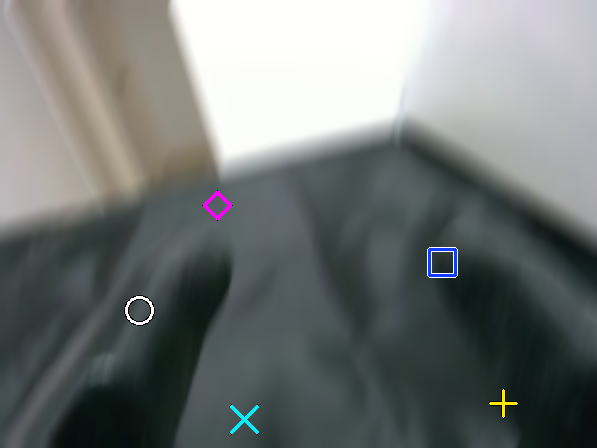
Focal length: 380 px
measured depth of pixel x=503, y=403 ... 7.4 cm
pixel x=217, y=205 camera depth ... 50.4 cm
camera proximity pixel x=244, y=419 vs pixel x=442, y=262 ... Pixel x=442, y=262
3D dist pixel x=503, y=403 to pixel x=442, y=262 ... 3.4 cm
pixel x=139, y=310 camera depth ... 6.4 cm
